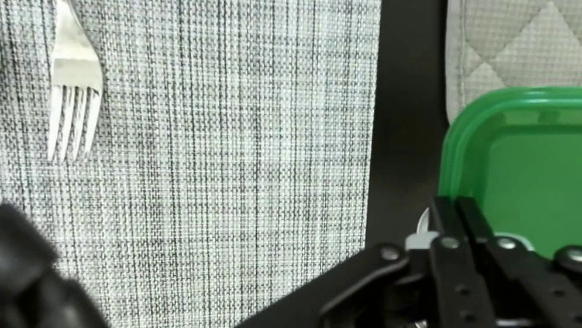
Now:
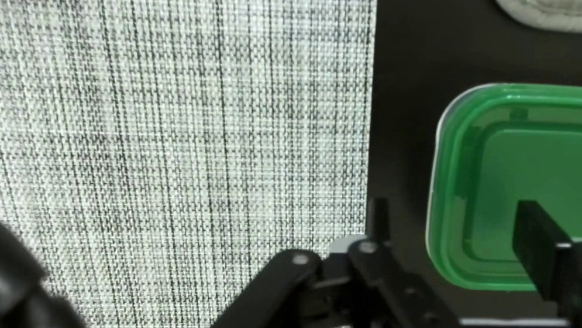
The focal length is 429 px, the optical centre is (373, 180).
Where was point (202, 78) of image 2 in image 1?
[242, 195]
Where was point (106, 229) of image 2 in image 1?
[155, 313]
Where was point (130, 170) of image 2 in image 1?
[179, 266]
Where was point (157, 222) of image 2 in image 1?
[198, 305]
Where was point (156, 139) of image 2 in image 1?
[203, 241]
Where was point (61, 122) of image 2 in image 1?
[128, 231]
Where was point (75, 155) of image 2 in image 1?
[136, 256]
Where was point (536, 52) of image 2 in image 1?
hidden
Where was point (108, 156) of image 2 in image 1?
[163, 256]
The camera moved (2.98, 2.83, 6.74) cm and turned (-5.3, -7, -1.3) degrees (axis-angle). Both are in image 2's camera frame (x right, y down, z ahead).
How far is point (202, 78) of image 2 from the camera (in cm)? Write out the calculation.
Match in image 1: (242, 195)
Lens distortion: small
Without the rotation = (242, 195) rotated by (5.3, 7, 1.3) degrees = (298, 153)
Parallax in x = 298 - 202 = 96 px
Pixels from centre = 298 - 373 = -75 px
Depth = (focal length × move right - pixels from centre × move ahead) / parallax = (429 × 2.98 - (-75) × 6.74) / 96 = (1278.42 - (-505.5)) / 96 = 1783.92 / 96 = 18.6 cm
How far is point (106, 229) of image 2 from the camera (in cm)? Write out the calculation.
Match in image 1: (155, 313)
Lens distortion: small
Without the rotation = (155, 313) rotated by (5.3, 7, 1.3) degrees = (219, 261)
Parallax in x = 219 - 106 = 113 px
Pixels from centre = 219 - 373 = -154 px
Depth = (focal length × move right - pixels from centre × move ahead) / parallax = (429 × 2.98 - (-154) × 6.74) / 113 = (1278.42 - (-1037.96)) / 113 = 2316.38 / 113 = 20.5 cm
